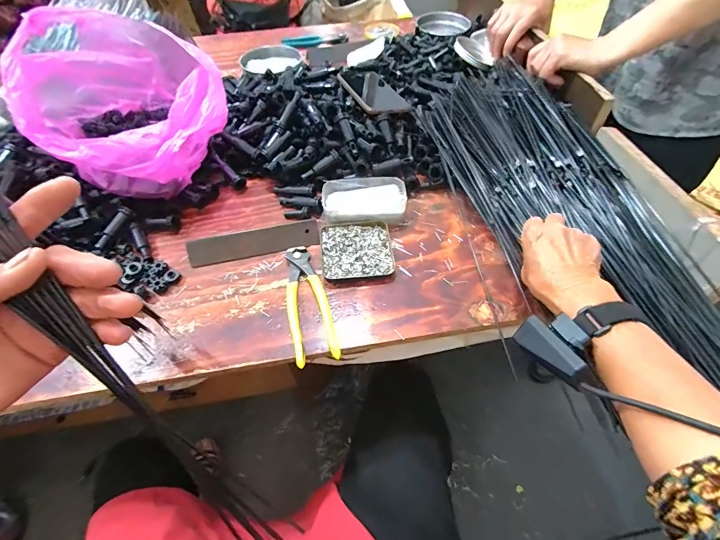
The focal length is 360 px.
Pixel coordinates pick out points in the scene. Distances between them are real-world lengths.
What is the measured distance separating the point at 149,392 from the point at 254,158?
877 mm

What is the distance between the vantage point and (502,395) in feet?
3.554

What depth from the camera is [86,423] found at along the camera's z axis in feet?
3.463

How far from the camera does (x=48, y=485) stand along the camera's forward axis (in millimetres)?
940

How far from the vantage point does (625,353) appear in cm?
27.9

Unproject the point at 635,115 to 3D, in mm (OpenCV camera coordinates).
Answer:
(531, -296, 690)

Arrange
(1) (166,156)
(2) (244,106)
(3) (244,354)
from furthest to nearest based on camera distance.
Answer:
(2) (244,106) > (1) (166,156) > (3) (244,354)

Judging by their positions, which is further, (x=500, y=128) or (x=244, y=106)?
(x=244, y=106)

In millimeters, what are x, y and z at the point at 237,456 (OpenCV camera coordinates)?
(-341, 523, 1010)

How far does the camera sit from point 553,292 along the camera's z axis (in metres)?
0.344

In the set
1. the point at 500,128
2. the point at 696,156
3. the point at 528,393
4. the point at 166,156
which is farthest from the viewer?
the point at 528,393

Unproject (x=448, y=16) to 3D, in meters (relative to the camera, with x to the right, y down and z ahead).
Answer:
(0.219, -0.622, 0.899)

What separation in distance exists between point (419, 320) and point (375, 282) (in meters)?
0.076

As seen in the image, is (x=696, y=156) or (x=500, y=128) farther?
(x=696, y=156)

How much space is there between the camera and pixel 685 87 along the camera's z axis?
0.627 metres

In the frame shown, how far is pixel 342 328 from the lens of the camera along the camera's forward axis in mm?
439

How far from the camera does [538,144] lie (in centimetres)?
51.9

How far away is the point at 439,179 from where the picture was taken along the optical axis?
55.5 centimetres

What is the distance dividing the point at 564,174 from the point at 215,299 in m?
0.498

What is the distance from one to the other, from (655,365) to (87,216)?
65.1 centimetres

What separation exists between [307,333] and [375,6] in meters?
1.766

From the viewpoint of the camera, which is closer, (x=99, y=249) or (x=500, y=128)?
(x=99, y=249)

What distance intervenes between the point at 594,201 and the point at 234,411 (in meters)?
1.025
